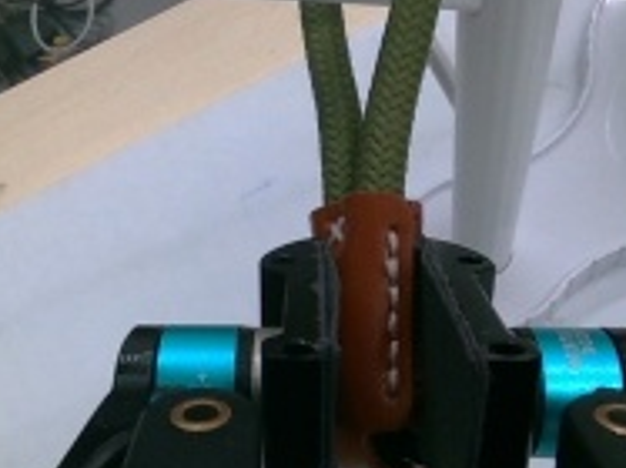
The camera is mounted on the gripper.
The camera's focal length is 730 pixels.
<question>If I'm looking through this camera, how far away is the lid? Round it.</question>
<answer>This photo doesn't show any lid.</answer>
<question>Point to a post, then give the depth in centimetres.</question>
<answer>(503, 51), 14cm</answer>
